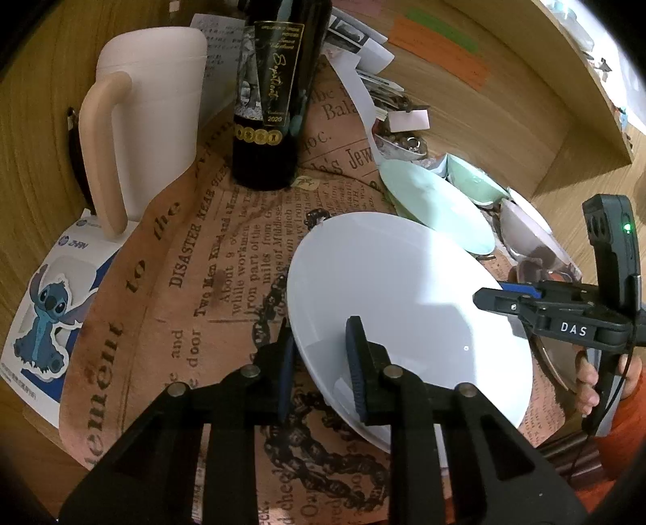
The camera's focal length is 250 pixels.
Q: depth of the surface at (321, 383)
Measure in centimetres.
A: 9.5cm
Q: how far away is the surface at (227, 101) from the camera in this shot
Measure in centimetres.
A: 21.4cm
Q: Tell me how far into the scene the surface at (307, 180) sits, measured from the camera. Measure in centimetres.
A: 24.4cm
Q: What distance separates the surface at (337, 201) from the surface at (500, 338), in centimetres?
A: 19.4cm
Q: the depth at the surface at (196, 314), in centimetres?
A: 12.7cm
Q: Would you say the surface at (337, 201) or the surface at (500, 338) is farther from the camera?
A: the surface at (337, 201)
